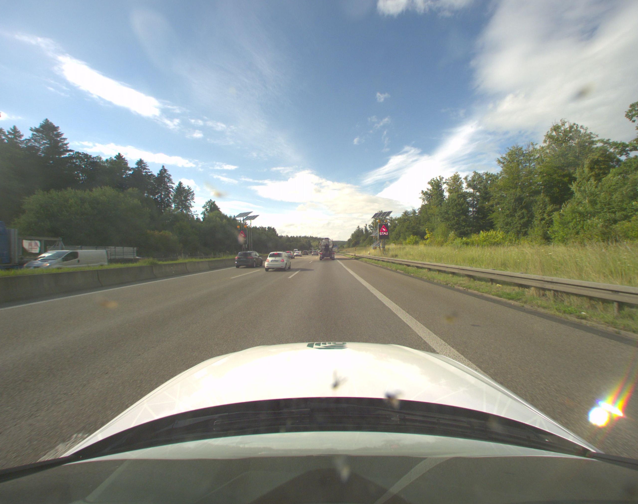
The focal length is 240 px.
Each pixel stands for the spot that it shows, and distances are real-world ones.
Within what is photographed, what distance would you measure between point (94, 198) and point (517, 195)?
72.7 m

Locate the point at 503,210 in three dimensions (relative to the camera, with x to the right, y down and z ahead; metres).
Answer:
(38.79, -8.70, 49.86)

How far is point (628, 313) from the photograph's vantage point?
177 inches

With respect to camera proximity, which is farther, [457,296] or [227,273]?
[227,273]

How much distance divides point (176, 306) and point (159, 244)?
5527 centimetres

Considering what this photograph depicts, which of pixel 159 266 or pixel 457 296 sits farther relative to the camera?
pixel 159 266

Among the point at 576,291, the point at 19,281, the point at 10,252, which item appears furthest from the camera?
the point at 10,252

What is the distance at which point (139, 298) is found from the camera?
8363 mm

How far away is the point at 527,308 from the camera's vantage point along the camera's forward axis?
599 centimetres

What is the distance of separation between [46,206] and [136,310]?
38.8m

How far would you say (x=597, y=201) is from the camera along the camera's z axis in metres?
35.2

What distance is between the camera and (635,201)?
30445 millimetres

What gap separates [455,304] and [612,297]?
2831 mm

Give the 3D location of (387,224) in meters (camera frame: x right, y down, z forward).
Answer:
(9.51, -3.72, 32.97)

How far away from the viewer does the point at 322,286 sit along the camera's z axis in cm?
1023

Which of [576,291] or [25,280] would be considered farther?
[25,280]

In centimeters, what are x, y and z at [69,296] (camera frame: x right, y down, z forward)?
(-907, 161, 897)

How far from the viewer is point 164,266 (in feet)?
52.4

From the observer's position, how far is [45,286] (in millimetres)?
9298

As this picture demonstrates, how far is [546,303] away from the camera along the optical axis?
5795mm

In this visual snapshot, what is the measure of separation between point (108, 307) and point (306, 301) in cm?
570

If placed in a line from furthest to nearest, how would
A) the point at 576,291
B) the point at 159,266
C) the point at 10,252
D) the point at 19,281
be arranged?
1. the point at 10,252
2. the point at 159,266
3. the point at 19,281
4. the point at 576,291

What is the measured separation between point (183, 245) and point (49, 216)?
28792 millimetres
